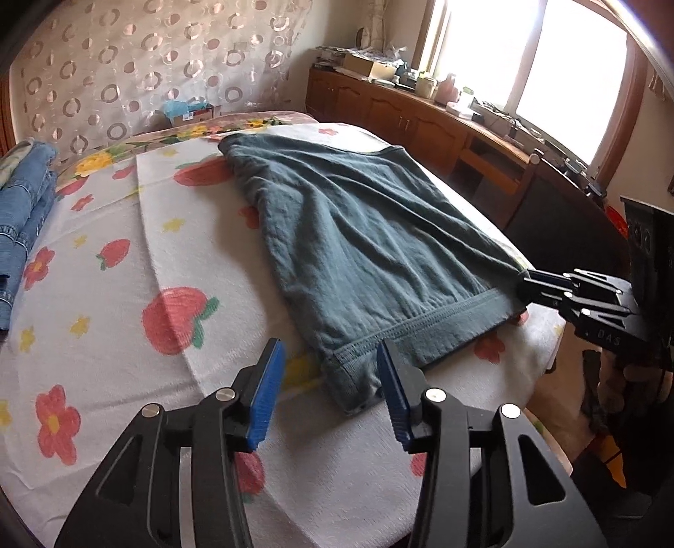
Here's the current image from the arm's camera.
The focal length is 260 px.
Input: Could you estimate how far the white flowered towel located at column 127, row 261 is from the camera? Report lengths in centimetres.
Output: 16 centimetres
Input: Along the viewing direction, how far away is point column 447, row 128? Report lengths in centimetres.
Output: 104 centimetres
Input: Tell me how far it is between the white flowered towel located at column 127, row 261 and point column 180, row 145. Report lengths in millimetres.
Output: 230 millimetres
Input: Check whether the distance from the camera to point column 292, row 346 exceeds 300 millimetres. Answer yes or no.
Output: no
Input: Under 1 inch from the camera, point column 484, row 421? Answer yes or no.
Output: no
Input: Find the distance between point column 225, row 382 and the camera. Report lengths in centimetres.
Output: 12 centimetres
